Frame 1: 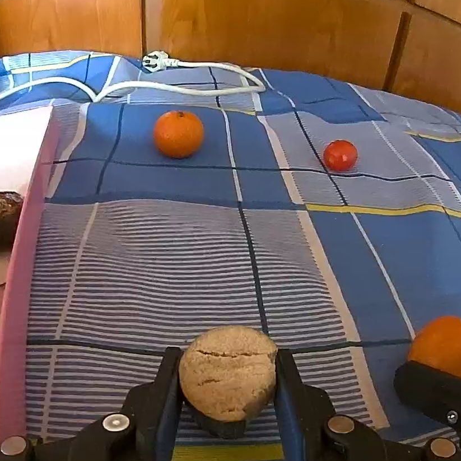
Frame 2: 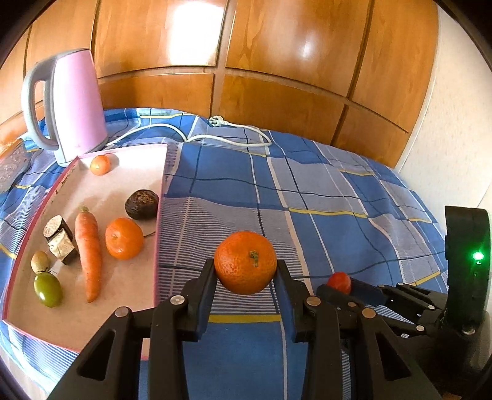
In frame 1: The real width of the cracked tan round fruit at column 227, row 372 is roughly 30mm.
